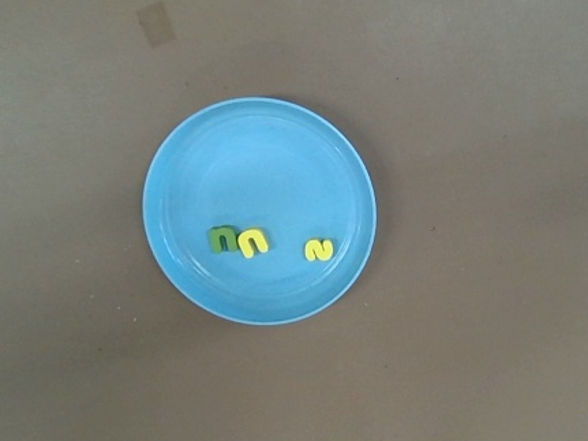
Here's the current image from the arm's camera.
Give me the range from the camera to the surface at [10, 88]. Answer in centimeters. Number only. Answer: 46.0
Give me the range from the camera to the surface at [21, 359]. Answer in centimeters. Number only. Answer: 52.7
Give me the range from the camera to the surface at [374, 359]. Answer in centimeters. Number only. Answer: 50.6
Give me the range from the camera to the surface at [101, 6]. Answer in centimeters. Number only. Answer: 43.9
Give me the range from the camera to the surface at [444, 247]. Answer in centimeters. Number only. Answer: 47.4
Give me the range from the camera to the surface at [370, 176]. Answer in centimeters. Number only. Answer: 46.2
